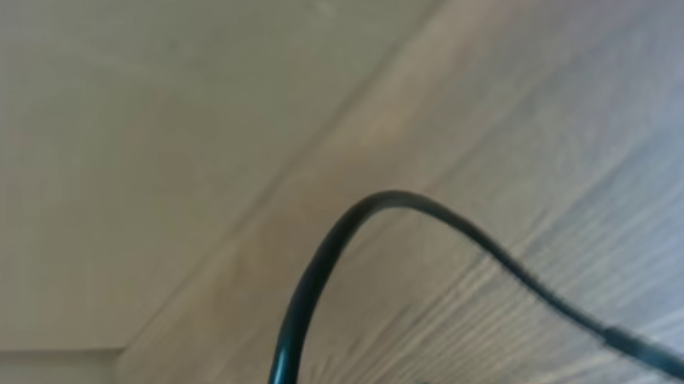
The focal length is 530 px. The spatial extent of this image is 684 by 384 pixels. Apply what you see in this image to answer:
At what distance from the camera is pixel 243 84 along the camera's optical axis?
59.3cm

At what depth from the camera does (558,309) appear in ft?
1.518

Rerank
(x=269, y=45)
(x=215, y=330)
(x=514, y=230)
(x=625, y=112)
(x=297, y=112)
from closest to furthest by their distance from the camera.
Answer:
1. (x=625, y=112)
2. (x=514, y=230)
3. (x=269, y=45)
4. (x=297, y=112)
5. (x=215, y=330)

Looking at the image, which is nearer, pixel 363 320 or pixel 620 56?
pixel 620 56

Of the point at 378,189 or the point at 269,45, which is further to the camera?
the point at 378,189

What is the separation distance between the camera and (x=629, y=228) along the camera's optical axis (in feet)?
1.429

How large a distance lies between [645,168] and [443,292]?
205mm

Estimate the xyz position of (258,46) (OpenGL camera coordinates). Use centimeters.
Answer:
(-8.9, 15.1, -56.0)

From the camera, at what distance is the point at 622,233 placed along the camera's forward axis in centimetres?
43.8

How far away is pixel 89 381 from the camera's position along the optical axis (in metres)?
1.016

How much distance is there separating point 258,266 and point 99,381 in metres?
0.544

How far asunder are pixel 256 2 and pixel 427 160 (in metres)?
0.234

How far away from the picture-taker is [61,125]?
0.543 metres

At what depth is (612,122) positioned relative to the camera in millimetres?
456

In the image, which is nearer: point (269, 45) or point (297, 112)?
point (269, 45)

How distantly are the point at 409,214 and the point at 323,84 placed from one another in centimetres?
18.5

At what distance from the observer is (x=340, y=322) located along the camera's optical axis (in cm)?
63.2

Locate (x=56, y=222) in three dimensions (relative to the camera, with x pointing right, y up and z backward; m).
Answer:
(-0.375, -0.039, -0.661)

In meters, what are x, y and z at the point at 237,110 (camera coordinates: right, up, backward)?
(-0.124, 0.094, -0.621)

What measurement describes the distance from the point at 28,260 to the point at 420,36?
59.6 cm

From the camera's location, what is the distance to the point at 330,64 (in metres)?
0.616

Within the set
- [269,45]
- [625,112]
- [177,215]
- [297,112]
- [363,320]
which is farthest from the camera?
[177,215]

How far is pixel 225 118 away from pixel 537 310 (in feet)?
1.280
